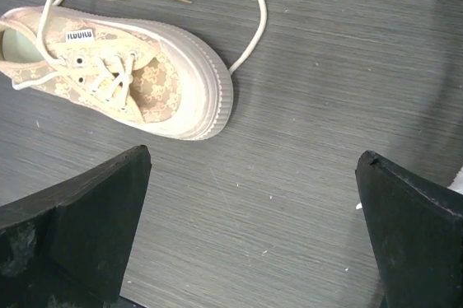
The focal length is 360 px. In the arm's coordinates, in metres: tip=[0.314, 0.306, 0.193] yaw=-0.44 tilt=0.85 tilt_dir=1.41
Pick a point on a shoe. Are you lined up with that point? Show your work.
Shoe: at (133, 68)
Where the gripper would land if it went straight down: (312, 122)
Gap right in the picture ≈ -0.148 m
Gap up in the picture ≈ 0.047 m
Picture right, in the arm's axes = (cos(yaw), sin(yaw)) = (cos(-0.44), sin(-0.44)) = (0.905, -0.426)
Picture up, in the arm's axes = (-sin(yaw), cos(yaw)) = (0.426, 0.905)
Move = gap right × picture right + gap up × picture up = -0.148 × (0.905, -0.426) + 0.047 × (0.426, 0.905) = (-0.114, 0.106) m
Target = tip + move = (0.314, 0.306) + (-0.114, 0.106) = (0.200, 0.412) m
Distance to move = √((-0.114)² + 0.106²) = 0.156 m
Lined up (within 0.02 m)? 0.156 ≥ 0.02, so no
